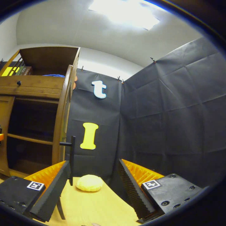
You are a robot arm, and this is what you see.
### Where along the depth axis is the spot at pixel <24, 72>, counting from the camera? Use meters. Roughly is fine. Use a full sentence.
From the viewpoint of this photo, the spot at pixel <24, 72> is 0.54 m away.

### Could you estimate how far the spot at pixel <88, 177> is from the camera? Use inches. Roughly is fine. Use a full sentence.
Seen from the camera, the spot at pixel <88, 177> lies at a depth of 20 in.

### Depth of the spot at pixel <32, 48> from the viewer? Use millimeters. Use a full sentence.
From the lens, the spot at pixel <32, 48> is about 466 mm away.

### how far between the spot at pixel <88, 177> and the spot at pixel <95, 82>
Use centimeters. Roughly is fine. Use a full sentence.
The vector from the spot at pixel <88, 177> to the spot at pixel <95, 82> has a length of 114 cm.

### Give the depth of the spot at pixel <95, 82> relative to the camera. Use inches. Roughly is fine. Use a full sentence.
In this image, the depth of the spot at pixel <95, 82> is roughly 47 in.

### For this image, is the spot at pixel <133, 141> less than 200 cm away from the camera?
Yes

